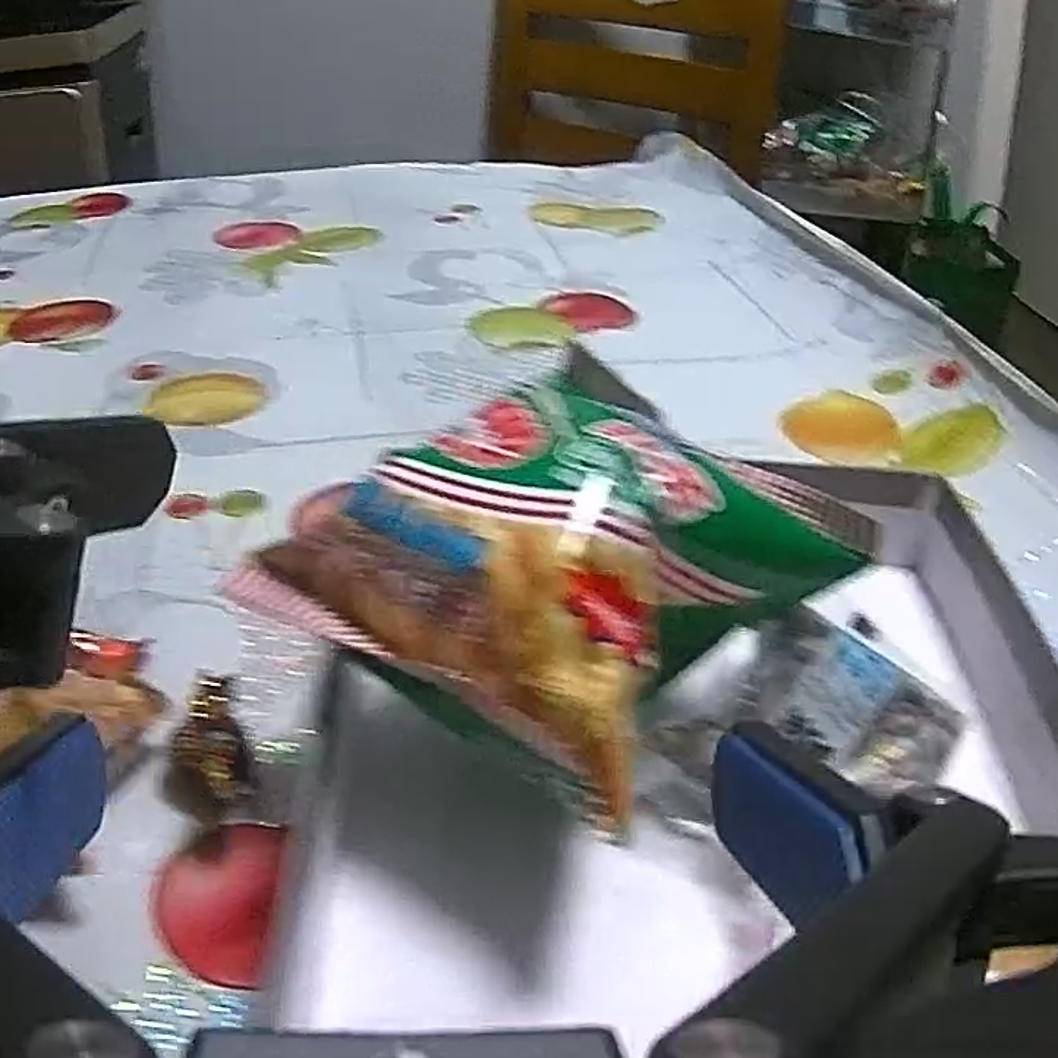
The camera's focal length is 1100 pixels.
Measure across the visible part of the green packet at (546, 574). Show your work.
Real size ≈ 8.3 cm
Edge pixels: (455, 726), (642, 416)
Apparent size = √((642 − 455)² + (726 − 416)²) = 362 px
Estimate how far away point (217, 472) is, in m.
0.426
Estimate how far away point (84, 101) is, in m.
1.165
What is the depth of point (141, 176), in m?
1.435
